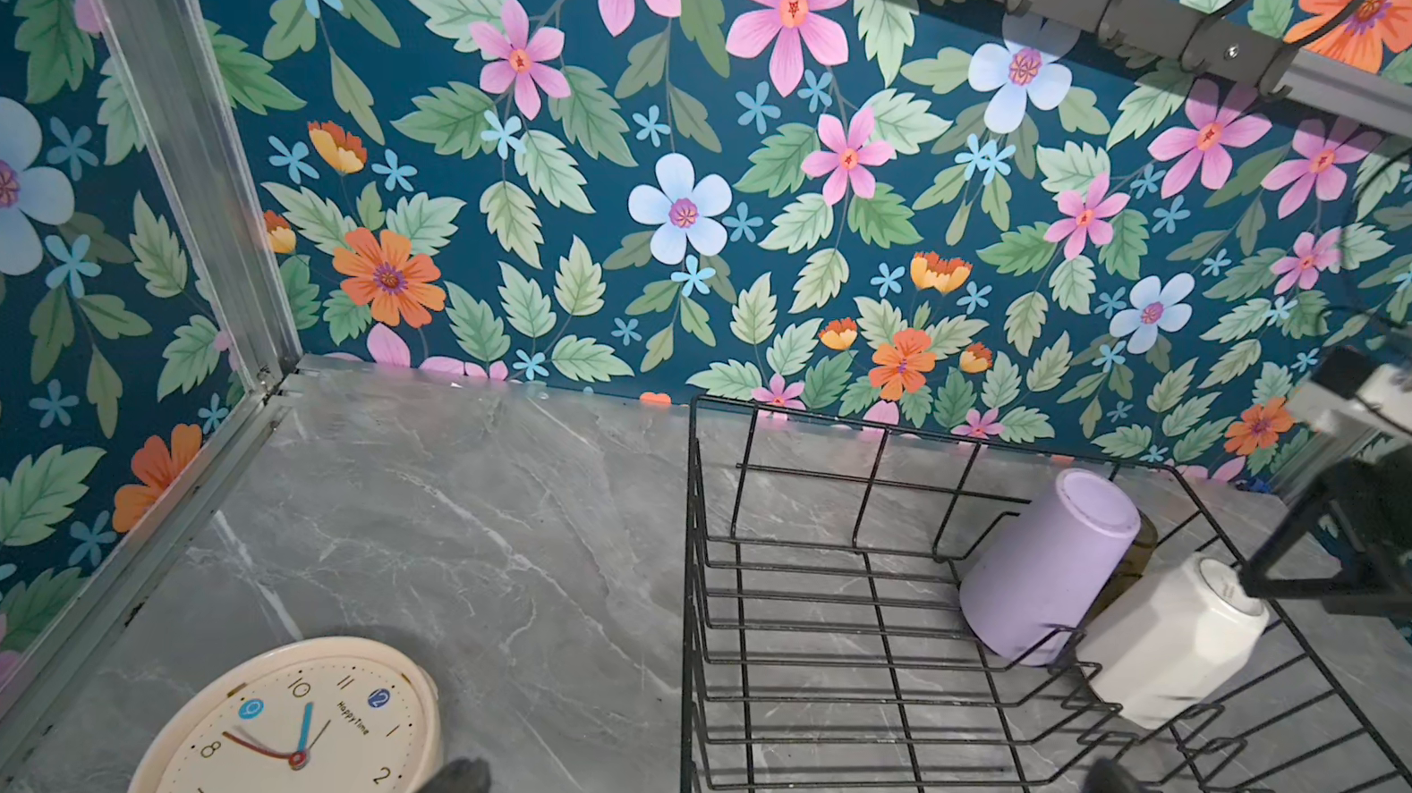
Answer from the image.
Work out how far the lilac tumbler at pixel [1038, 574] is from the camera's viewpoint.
Approximately 42.7 cm.
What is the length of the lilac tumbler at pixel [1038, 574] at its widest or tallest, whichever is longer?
Approximately 15.0 cm.
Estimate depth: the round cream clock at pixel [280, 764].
Approximately 30.1 cm.
